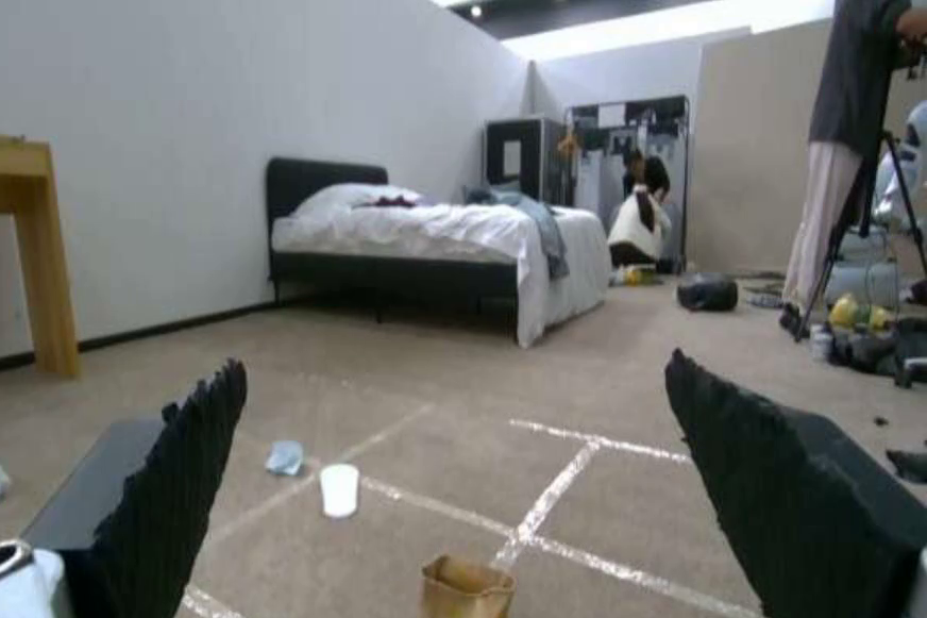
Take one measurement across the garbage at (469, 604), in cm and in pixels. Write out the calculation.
Real size ~ 15.3 cm
Edges: (423, 591), (507, 616)
Apparent size = sqrt((507 - 423)**2 + (616 - 591)**2) = 88 px
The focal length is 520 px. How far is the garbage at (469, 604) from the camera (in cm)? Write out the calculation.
Depth = focal length * real size / apparent size = 520 * 15.3 / 88 = 90.4 cm
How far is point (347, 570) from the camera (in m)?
1.116
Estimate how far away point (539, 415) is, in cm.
192.1
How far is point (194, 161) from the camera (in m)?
3.297
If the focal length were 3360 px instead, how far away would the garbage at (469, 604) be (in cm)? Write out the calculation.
Depth = focal length * real size / apparent size = 3360 * 15.3 / 88 = 584.2 cm
